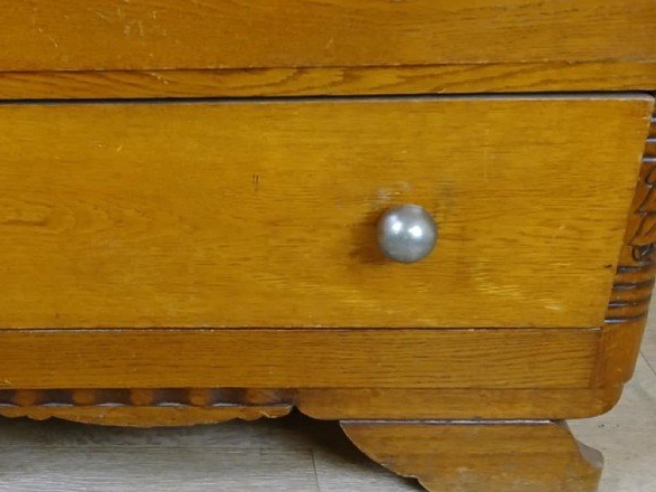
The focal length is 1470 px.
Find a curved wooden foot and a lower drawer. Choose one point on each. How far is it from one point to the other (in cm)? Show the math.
Curved wooden foot: pixel (482, 456), depth ≈ 112.1 cm
Lower drawer: pixel (151, 209), depth ≈ 101.9 cm
Offset across the image ≈ 31.4 cm
Depth offset = 112.1 - 101.9 = 10.2 cm
Distance = √(offset across the image² + depth offset²) = √(31.4² + 10.2²) = 33.0 cm
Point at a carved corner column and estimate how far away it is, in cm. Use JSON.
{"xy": [646, 235], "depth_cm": 102.7}
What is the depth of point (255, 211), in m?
1.020
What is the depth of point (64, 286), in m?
1.053
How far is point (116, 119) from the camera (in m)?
0.991
